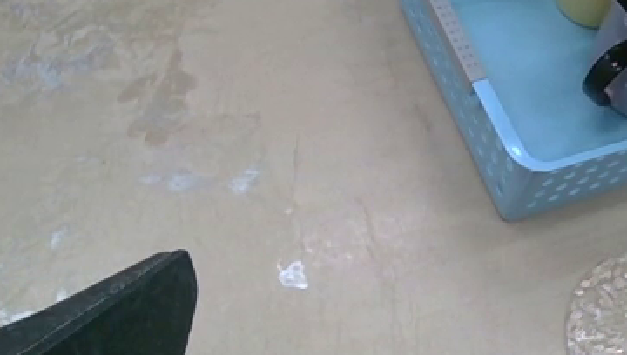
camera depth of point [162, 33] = 0.531 m
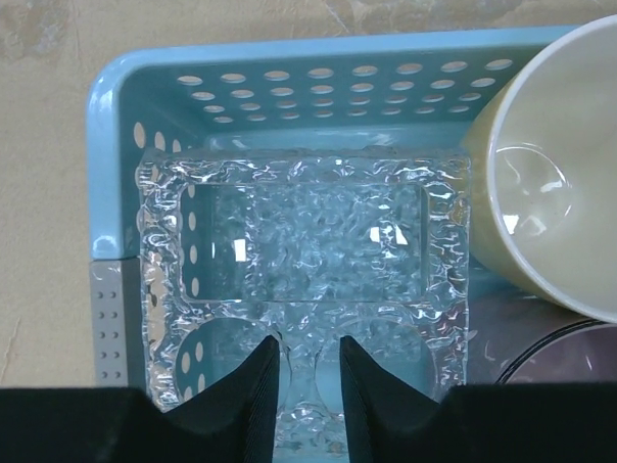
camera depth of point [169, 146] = 0.176 m
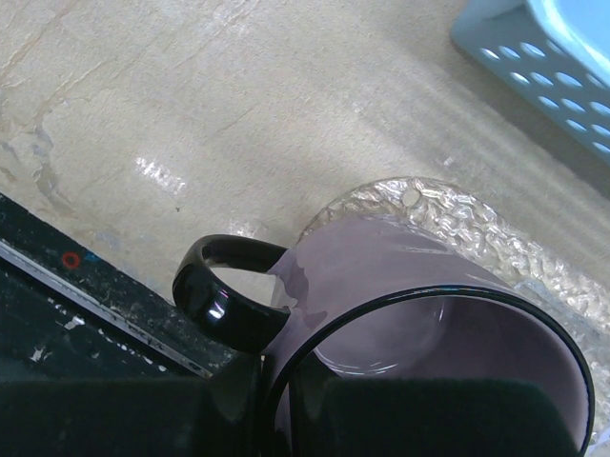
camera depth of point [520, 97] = 0.182 m
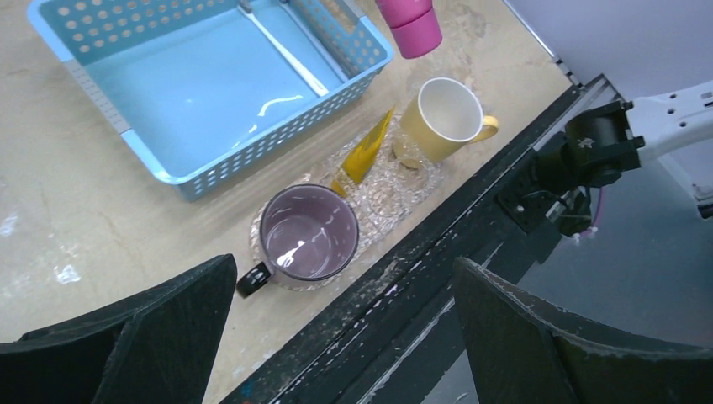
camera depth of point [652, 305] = 0.540 m
